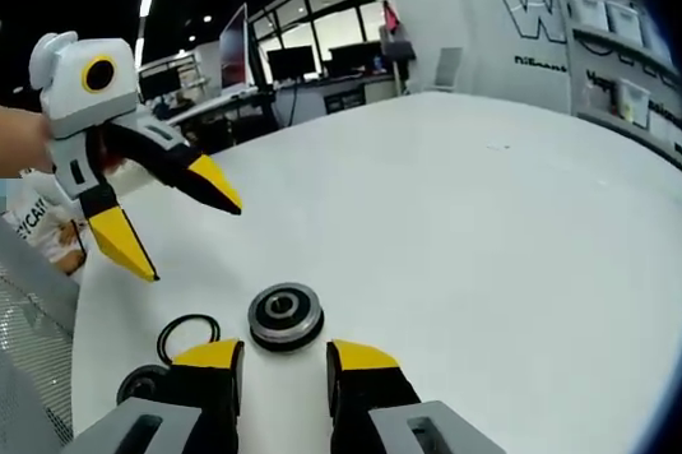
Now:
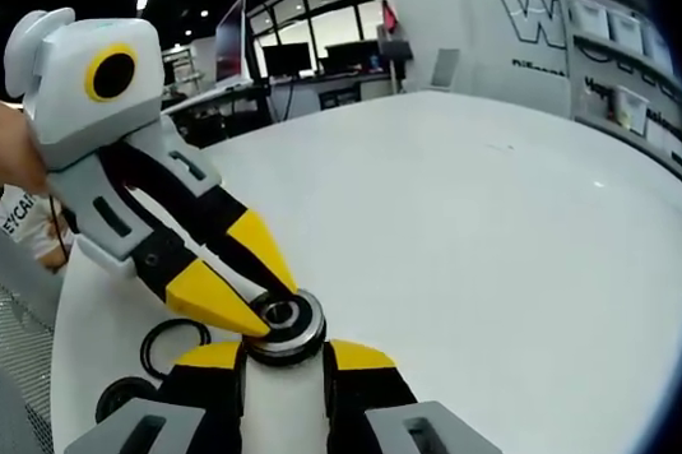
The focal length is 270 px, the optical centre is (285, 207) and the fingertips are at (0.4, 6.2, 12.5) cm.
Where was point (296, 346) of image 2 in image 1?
[295, 333]
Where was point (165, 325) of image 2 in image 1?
[179, 320]
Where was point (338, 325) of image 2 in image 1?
[341, 325]
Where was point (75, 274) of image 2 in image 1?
[94, 271]
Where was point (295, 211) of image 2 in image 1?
[298, 213]
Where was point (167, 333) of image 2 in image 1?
[182, 327]
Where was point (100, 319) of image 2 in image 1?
[119, 315]
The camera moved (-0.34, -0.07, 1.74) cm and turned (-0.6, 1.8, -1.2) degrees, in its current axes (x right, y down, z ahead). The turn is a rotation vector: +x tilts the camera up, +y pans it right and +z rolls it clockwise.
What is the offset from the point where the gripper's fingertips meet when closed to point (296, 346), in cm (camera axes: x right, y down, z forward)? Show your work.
In image 1: (295, 333)
Lens distortion: too large to triangulate
Depth by eye ≈ 10.8 cm
Right of the camera ≈ 0.5 cm
Down from the camera ≈ 6.1 cm
From the fingertips = (right, down, depth) - fingertips = (0.5, 6.1, 10.8) - (0.4, 6.2, 12.5) = (0.1, -0.1, -1.7) cm
Would closing now pinch that exact spot? yes
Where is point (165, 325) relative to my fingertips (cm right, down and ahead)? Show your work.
In image 1: (179, 320)
Lens distortion: too large to triangulate
Depth by eye ≈ 14.6 cm
Right of the camera ≈ -7.6 cm
Down from the camera ≈ 7.4 cm
From the fingertips = (right, down, depth) - fingertips = (-7.6, 7.4, 14.6) - (0.4, 6.2, 12.5) = (-8.0, 1.2, 2.1) cm
Would closing now pinch that exact spot? no
